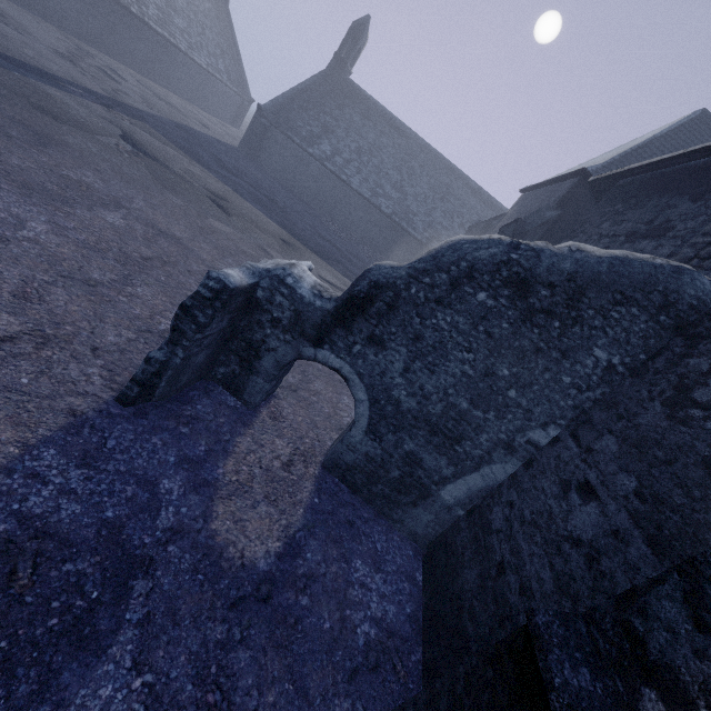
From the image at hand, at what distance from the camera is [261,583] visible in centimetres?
334

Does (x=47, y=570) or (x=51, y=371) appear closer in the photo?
(x=47, y=570)

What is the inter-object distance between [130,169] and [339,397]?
8.49 metres

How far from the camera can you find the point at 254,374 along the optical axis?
16.2 feet

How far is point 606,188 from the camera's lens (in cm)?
988

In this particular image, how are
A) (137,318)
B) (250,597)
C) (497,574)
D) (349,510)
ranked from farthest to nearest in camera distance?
1. (137,318)
2. (349,510)
3. (497,574)
4. (250,597)

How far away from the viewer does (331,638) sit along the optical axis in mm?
3350

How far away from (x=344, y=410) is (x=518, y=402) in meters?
3.31

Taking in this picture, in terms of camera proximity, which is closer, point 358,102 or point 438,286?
point 438,286

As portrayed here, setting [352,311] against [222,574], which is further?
[352,311]

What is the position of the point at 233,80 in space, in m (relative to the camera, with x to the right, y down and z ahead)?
(-11.52, -26.03, 33.66)

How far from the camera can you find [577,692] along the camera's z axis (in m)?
1.38

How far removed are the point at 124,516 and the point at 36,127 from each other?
9.58 metres

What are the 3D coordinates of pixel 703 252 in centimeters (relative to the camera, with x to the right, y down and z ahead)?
(402, -119, 410)

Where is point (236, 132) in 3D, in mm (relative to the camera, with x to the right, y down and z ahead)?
(-11401, -21264, 33938)

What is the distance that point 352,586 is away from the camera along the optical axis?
3920 mm

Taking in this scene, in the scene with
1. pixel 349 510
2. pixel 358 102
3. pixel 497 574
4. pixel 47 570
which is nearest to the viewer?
pixel 47 570

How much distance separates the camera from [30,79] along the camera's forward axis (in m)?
10.1

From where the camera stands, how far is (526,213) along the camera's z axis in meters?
13.9

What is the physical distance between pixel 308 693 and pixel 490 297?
13.3 ft

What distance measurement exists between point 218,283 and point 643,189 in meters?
9.34

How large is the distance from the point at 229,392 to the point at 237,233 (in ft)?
24.2

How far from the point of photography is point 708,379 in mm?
3066
